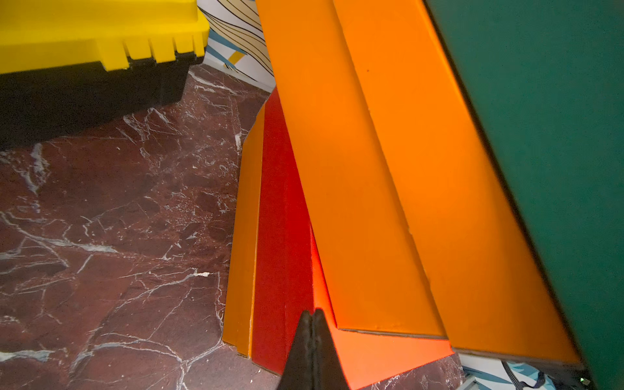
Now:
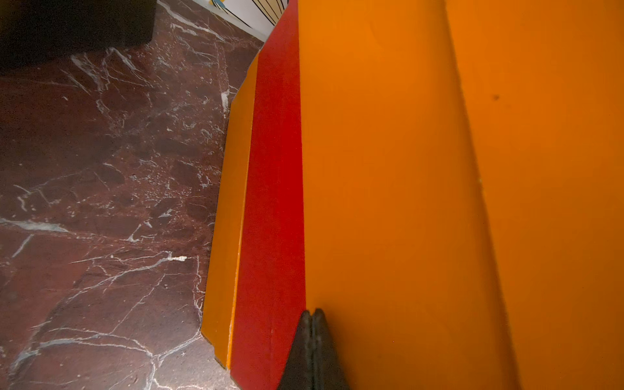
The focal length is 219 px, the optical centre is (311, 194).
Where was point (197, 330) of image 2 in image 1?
[219, 339]
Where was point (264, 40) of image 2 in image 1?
[269, 91]
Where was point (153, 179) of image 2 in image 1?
[182, 208]
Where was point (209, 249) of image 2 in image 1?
[227, 265]
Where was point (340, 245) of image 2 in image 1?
[328, 225]
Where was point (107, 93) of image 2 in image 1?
[148, 142]
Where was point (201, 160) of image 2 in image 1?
[220, 190]
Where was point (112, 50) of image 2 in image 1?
[152, 109]
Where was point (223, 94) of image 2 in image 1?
[236, 135]
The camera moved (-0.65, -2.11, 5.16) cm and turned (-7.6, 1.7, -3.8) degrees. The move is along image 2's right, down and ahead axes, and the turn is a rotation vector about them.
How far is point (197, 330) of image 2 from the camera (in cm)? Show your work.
In image 1: (219, 339)
Lens distortion: small, but non-square pixels can throw off triangulation
Depth by eye ≈ 28.0 cm
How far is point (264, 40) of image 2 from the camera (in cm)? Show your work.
In image 1: (269, 91)
Lens distortion: small, but non-square pixels can throw off triangulation
Depth by eye ≈ 47.6 cm
